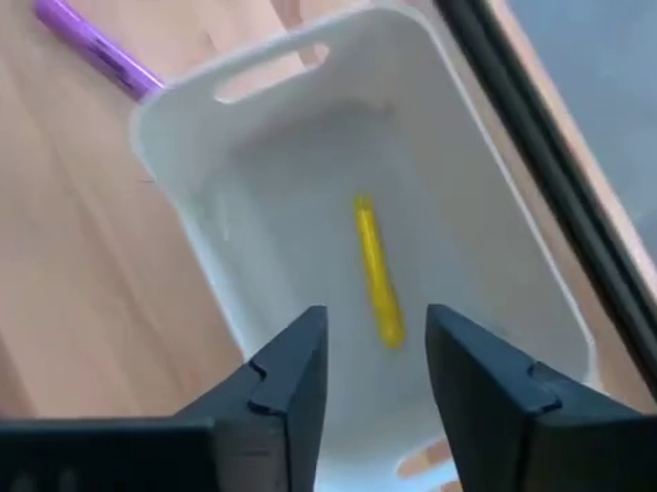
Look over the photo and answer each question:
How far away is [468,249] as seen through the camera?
24.9 cm

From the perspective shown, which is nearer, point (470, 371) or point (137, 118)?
point (470, 371)

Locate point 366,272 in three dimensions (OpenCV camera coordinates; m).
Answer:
(0.022, 0.015, 0.258)

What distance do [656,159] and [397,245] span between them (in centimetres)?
134.0

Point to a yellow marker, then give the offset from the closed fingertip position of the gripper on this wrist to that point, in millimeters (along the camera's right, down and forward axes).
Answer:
[375,274], offset (14, -2, 146)

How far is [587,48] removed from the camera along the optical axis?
125.9cm

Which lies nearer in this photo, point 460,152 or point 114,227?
point 460,152

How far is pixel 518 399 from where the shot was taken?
6.3 centimetres

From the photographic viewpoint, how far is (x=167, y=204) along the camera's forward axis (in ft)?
0.857

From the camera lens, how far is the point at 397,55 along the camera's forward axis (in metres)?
0.212

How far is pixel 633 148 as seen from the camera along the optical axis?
1.229 m

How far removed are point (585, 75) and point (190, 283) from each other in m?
1.380

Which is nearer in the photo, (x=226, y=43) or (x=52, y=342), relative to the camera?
(x=52, y=342)

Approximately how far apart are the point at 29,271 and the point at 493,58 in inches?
11.81

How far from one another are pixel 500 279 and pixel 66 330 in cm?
23.8

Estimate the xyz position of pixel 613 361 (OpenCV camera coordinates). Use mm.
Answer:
(174, 71, 265)

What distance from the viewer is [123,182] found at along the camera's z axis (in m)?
0.261

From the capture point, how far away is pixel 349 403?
25.0 cm
